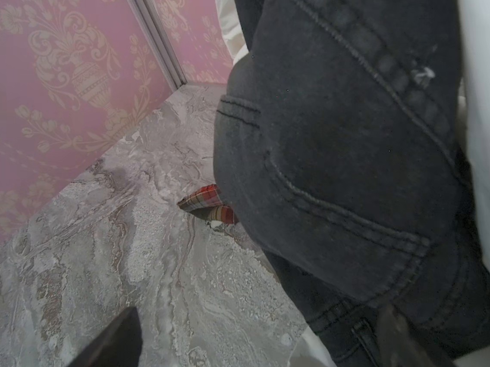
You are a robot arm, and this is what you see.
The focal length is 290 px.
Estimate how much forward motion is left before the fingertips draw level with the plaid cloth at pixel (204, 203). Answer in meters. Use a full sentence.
Along the gripper's pointing direction, the plaid cloth at pixel (204, 203) lies ahead of the fingertips by 0.270 m.

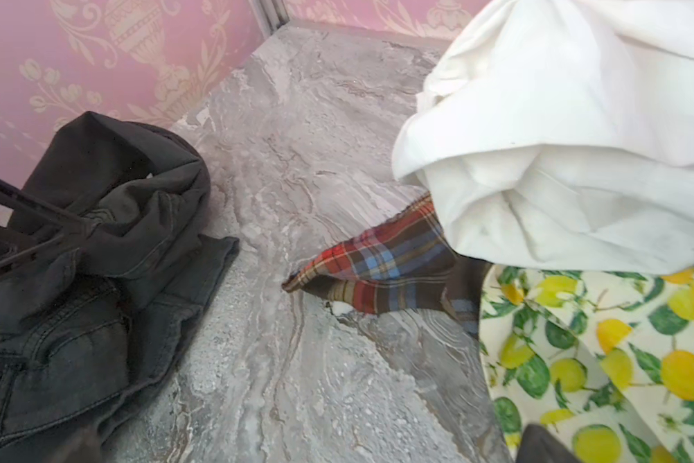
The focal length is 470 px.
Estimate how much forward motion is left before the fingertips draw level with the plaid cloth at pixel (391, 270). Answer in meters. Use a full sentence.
Along the gripper's pointing direction, the plaid cloth at pixel (391, 270) lies ahead of the fingertips by 0.221 m.

